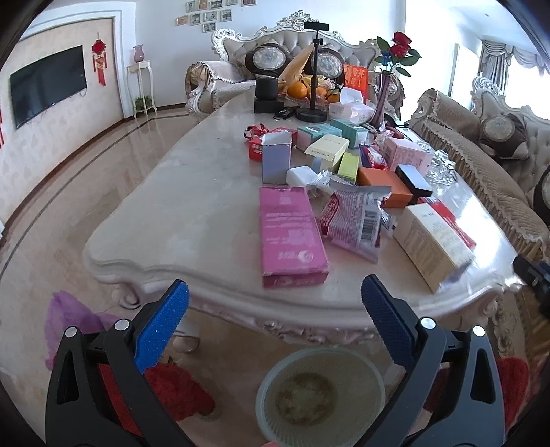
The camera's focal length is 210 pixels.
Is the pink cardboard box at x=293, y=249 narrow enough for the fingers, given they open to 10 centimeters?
Yep

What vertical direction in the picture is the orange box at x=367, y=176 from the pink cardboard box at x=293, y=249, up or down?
Up

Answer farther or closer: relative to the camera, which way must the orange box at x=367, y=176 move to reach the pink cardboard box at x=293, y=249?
Closer

